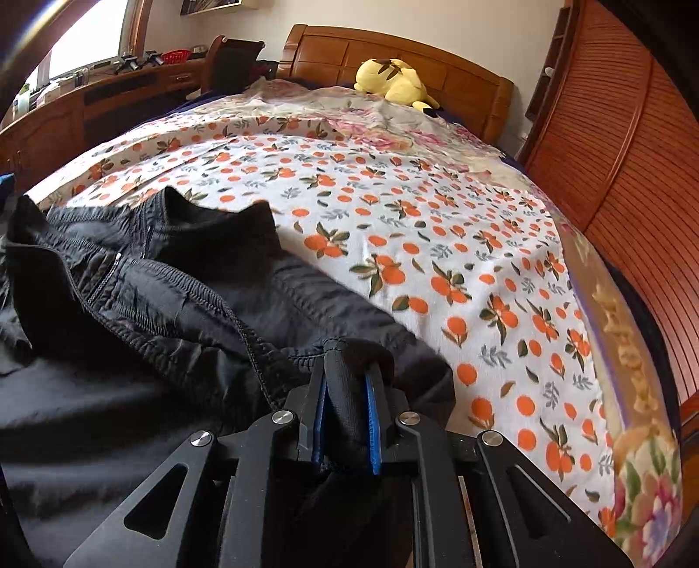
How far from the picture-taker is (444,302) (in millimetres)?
271

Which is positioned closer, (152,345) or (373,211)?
(152,345)

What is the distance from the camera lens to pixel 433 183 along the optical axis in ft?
1.662

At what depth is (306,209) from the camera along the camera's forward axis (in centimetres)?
33.6

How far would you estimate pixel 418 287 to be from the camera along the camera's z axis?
0.278 metres

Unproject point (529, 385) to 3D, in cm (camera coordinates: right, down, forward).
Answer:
(18.0, 8.6, 21.4)

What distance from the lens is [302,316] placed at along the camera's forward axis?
0.658 ft

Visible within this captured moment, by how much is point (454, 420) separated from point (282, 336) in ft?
0.485

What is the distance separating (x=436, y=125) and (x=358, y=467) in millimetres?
1351

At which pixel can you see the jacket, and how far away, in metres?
(153, 297), 0.155 metres

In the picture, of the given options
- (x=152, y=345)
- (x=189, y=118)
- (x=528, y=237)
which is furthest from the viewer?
(x=189, y=118)

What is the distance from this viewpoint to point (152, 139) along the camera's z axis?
366mm

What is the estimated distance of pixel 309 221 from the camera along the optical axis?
31.7cm

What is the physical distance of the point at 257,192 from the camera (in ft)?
1.139

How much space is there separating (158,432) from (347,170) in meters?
0.475

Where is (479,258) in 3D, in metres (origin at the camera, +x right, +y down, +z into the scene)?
(0.184, -0.056, 0.343)

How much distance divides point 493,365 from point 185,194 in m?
0.440

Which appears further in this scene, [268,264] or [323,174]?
[323,174]
